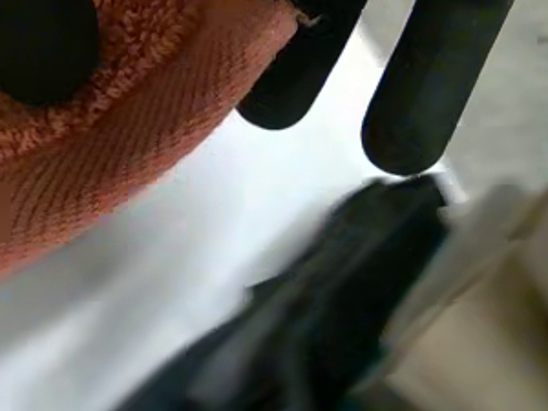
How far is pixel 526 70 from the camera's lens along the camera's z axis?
54.0 cm

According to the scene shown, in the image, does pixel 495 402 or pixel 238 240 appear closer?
pixel 495 402

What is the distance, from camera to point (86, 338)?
7.71 inches

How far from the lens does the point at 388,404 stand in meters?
0.19

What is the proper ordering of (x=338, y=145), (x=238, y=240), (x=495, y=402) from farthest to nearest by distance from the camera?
(x=338, y=145), (x=238, y=240), (x=495, y=402)

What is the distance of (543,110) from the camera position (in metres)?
0.55

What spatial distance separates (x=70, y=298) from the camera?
0.20 metres

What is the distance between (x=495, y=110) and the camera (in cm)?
55.8

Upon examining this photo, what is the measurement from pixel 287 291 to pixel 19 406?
4.43 inches

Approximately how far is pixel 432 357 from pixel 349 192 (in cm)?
22.8

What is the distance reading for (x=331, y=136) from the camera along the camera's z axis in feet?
1.32

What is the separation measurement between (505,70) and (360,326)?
1.229ft

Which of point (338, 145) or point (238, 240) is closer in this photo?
point (238, 240)

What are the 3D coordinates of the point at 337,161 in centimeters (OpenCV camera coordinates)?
(3.3, -2.4, 39.0)

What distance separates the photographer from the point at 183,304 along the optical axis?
0.23 metres

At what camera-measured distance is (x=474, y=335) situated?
0.15 metres

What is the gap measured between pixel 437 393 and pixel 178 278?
105 millimetres

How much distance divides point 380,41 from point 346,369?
0.41 m

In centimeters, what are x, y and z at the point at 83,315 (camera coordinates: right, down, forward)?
(-5.3, 3.0, 19.8)

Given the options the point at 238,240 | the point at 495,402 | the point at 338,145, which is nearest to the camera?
the point at 495,402

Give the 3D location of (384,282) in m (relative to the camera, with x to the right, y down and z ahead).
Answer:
(0.035, 0.025, 0.246)

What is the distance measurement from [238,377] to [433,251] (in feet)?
0.30
